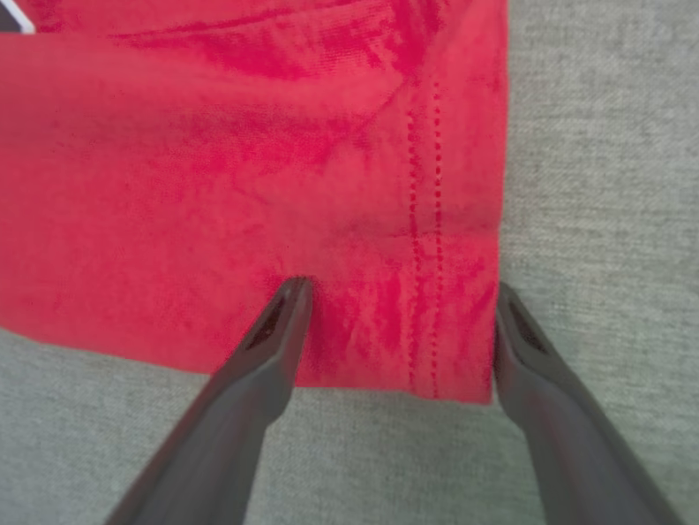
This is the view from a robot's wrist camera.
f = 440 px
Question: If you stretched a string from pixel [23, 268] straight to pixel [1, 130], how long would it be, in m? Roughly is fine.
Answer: roughly 0.04 m

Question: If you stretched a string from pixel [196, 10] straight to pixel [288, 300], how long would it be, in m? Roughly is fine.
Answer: roughly 0.08 m

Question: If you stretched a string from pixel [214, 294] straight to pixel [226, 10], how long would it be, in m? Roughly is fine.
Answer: roughly 0.08 m

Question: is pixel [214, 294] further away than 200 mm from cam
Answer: no

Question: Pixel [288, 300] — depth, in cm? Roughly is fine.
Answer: roughly 10 cm

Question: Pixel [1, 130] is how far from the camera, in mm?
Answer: roughly 136 mm

